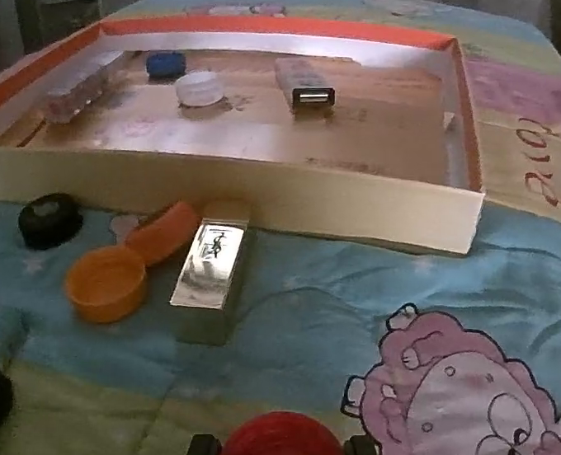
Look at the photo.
### Which is the more distant of pixel (250, 81) and pixel (68, 402)?
Pixel (250, 81)

### What distance is pixel (285, 302) from the camera at?
180 millimeters

### Is pixel (497, 411) less than 220 millimeters out from the lens? (yes/no)
Yes

### I'd like to know the distance between pixel (116, 171) and pixel (497, 411).
176 millimeters

### Is pixel (116, 171) nearer to the point the photo was taken from than pixel (504, 115)? (yes/no)
Yes

### What's the z-distance of pixel (158, 131) from the camera?
285 millimeters

### Pixel (504, 115) and pixel (68, 402): distance?
311 millimeters

